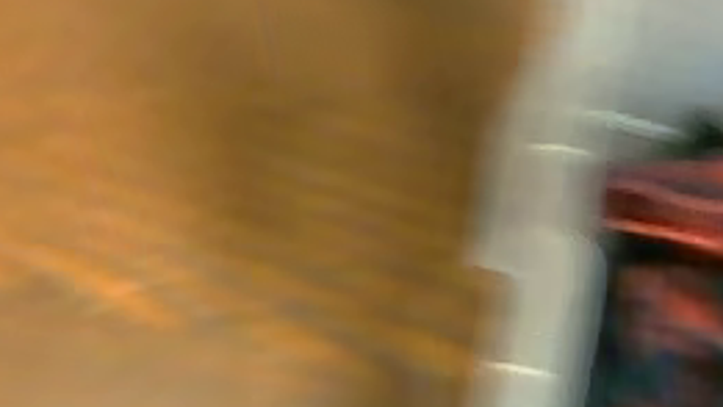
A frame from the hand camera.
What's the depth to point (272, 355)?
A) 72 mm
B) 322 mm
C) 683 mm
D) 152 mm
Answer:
B) 322 mm
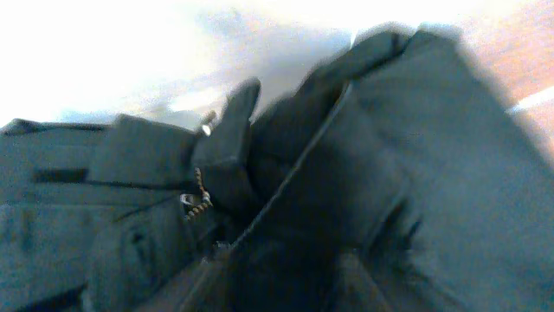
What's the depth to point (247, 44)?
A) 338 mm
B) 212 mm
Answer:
B) 212 mm
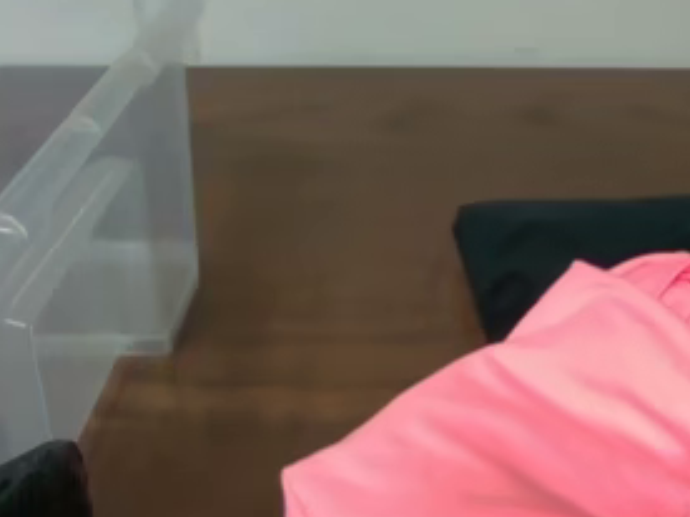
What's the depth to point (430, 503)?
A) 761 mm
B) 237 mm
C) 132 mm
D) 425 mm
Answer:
B) 237 mm
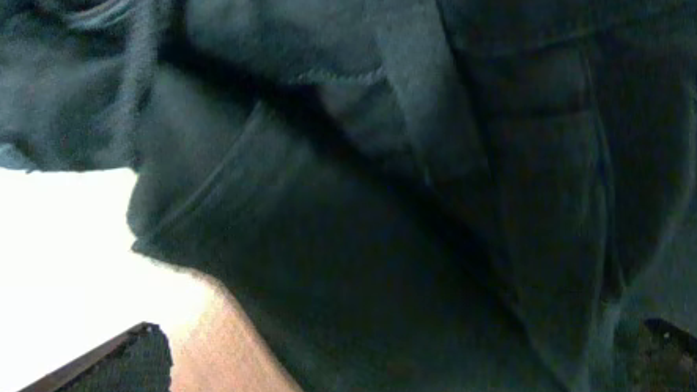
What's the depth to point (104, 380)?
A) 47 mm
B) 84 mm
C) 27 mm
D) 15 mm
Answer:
B) 84 mm
